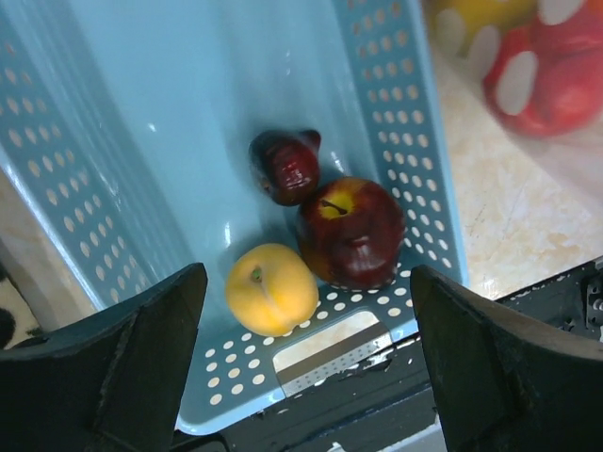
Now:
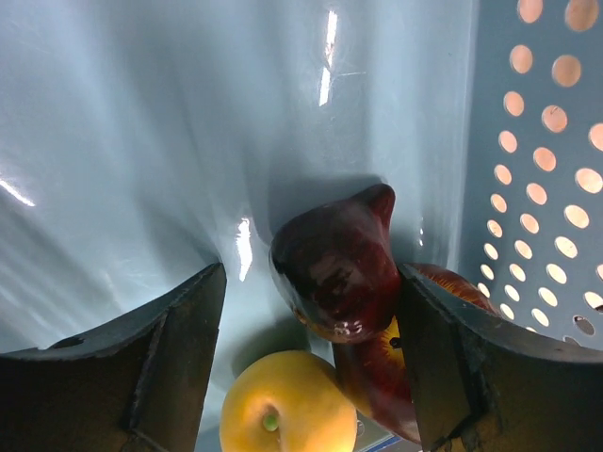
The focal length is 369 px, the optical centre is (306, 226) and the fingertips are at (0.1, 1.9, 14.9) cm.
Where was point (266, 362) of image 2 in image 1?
[255, 248]
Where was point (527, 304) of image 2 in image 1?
[415, 198]
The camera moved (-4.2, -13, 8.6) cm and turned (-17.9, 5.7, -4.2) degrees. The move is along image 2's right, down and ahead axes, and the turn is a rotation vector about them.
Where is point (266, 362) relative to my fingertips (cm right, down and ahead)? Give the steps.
Match in image 1: (255, 248)
Lens distortion: small
Without the rotation = (255, 248) rotated by (17.9, -5.7, 4.2) degrees = (217, 124)
Parallax in y = 124 - 362 = -238 px
Pixels from centre = 124 - 226 = -102 px
Depth = (focal length * move down - pixels from centre * move ahead) / parallax = (369 * (-13) - (-102) * 8.6) / (-238) = (-4797 - (-877.2)) / (-238) = -3919.8 / (-238) = 16.5 cm
Right of the camera = (x - centre x) * depth / focal length = (266 - 306) * 16.5 / 369 = -1.8 cm
Down from the camera = (y - centre y) * depth / focal length = (362 - 226) * 16.5 / 369 = 6.1 cm
Offset = (right, down, depth) - fingertips = (-1.8, 6.1, 16.5) - (0.1, 1.9, 14.9) = (-1.9, 4.2, 1.6) cm
Between the fingers? no
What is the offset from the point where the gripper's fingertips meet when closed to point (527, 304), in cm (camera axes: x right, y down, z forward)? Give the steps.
Match in image 1: (415, 198)
Lens distortion: small
Without the rotation = (415, 198) rotated by (17.9, -5.7, 4.2) degrees = (388, 85)
Parallax in y = 85 - 304 = -219 px
Pixels from centre = 85 - 226 = -141 px
Depth = (focal length * move down - pixels from centre * move ahead) / parallax = (369 * (-13) - (-141) * 8.6) / (-219) = (-4797 - (-1212.6)) / (-219) = -3584.4 / (-219) = 16.4 cm
Right of the camera = (x - centre x) * depth / focal length = (527 - 306) * 16.4 / 369 = 9.8 cm
Down from the camera = (y - centre y) * depth / focal length = (304 - 226) * 16.4 / 369 = 3.5 cm
Offset = (right, down, depth) - fingertips = (9.8, 3.5, 16.4) - (0.1, 1.9, 14.9) = (9.7, 1.6, 1.5) cm
Between the fingers? no
